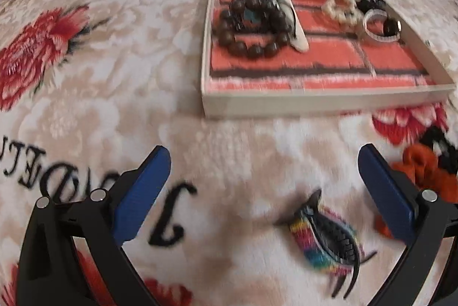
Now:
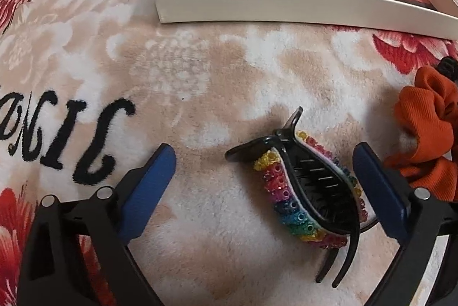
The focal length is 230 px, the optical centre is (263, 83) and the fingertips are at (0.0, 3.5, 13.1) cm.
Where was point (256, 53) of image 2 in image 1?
[284, 144]
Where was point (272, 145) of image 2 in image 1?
[304, 216]
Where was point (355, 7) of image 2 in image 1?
[358, 100]
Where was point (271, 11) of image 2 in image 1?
[293, 109]
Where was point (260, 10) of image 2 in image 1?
[285, 109]
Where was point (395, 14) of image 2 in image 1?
[390, 99]
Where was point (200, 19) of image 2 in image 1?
[238, 115]
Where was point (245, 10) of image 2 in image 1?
[273, 110]
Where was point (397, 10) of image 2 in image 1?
[392, 96]
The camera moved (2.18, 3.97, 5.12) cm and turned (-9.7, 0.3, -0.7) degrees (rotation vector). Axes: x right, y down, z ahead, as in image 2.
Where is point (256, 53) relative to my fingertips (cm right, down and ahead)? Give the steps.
In image 1: (284, 144)
Lens distortion: small
Corrected for the turn = (284, 144) rotated by (9.7, -0.3, 0.7) degrees = (282, 104)
Shift in y = 104 - 53 = 51 px
Pixels from centre = 104 - 83 = 21 px
Depth = (focal length * move down - pixels from centre * move ahead) / shift = (230 * 3.97 - 21 * 5.12) / 51 = (913.1 - 107.52) / 51 = 805.58 / 51 = 15.8 cm
Right of the camera = (x - centre x) * depth / focal length = (256 - 263) * 15.8 / 230 = -0.5 cm
Down from the camera = (y - centre y) * depth / focal length = (53 - 83) * 15.8 / 230 = -2.1 cm
From the fingertips = (right, down, depth) - fingertips = (-0.5, -2.1, 15.8) - (0.0, 3.5, 13.1) = (-0.5, -5.6, 2.7) cm
Between the fingers? no
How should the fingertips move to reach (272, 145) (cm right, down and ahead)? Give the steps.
In image 1: (304, 216)
Lens distortion: too large to triangulate
Depth by eye ~ 9.7 cm
Right of the camera = (x - centre x) * depth / focal length = (272 - 263) * 9.7 / 230 = 0.4 cm
Down from the camera = (y - centre y) * depth / focal length = (145 - 83) * 9.7 / 230 = 2.6 cm
From the fingertips = (right, down, depth) - fingertips = (0.4, 2.6, 9.7) - (0.0, 3.5, 13.1) = (0.4, -0.9, -3.4) cm
Between the fingers? maybe
